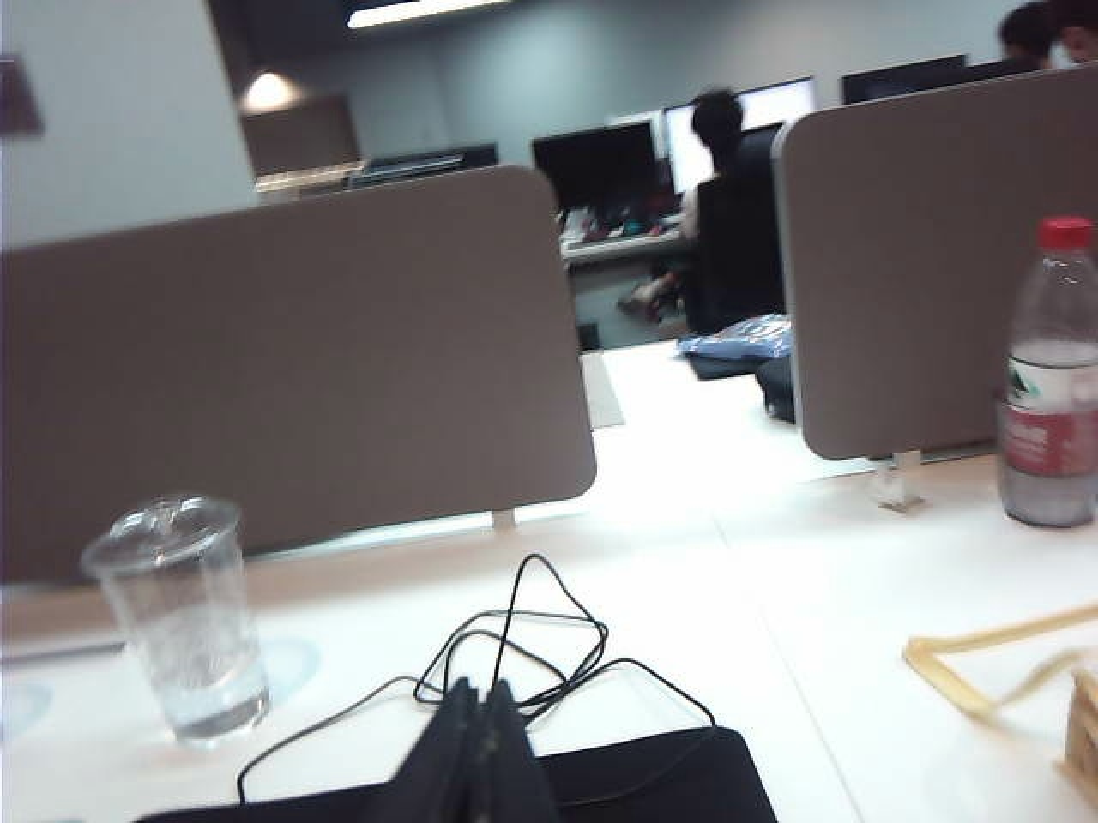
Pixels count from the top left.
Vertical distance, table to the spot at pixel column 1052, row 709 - 0.0 cm.
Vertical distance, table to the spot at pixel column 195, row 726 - 2.0 cm.
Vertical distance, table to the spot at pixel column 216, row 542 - 13.9 cm.
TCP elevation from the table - 26.4 cm.
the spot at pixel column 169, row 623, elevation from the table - 9.9 cm.
